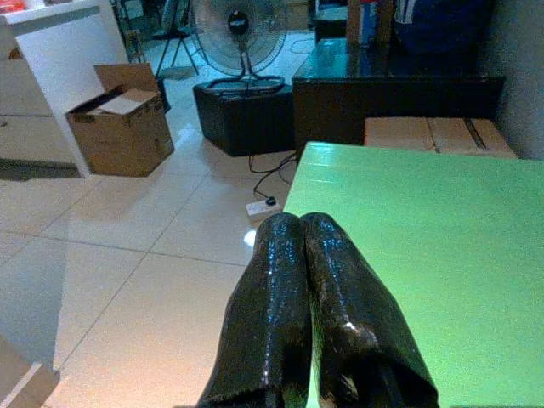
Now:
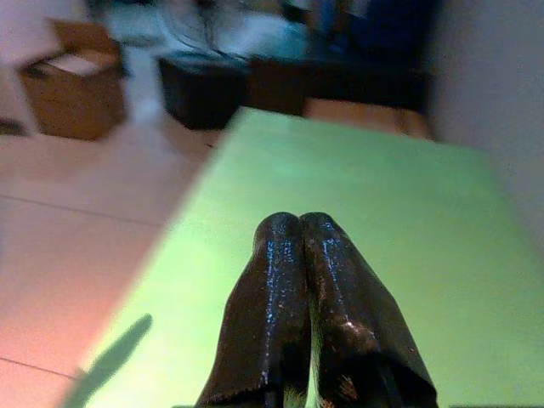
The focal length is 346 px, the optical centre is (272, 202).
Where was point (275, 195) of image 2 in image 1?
hidden
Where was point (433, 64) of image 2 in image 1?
[502, 65]
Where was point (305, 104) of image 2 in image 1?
[357, 125]
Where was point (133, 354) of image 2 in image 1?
out of view
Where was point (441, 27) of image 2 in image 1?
[509, 22]
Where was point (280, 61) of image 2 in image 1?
[326, 82]
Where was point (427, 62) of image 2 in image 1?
[494, 63]
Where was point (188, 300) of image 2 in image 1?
out of view
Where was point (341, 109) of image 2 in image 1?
[397, 126]
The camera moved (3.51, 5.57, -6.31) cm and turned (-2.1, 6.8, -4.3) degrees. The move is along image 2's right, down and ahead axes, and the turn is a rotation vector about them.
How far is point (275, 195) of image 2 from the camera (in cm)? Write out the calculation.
Match in image 1: hidden, so can't triangulate
Depth ≈ 48.3 cm
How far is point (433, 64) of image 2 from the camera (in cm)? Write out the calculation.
Match in image 1: (502, 65)
Lens distortion: small
With the camera's turn undone = (502, 65) rotated by (2.1, -6.8, 4.3) degrees = (459, 75)
Shift in x = 459 − 433 = 26 px
Pixels from centre = 459 − 272 = 187 px
Depth = (focal length × move right − pixels from centre × move ahead) / shift = (346 × 3.51 − 187 × (-6.31)) / 26 = (1214.46 − (-1179.97)) / 26 = 2394.43 / 26 = 92.1 cm
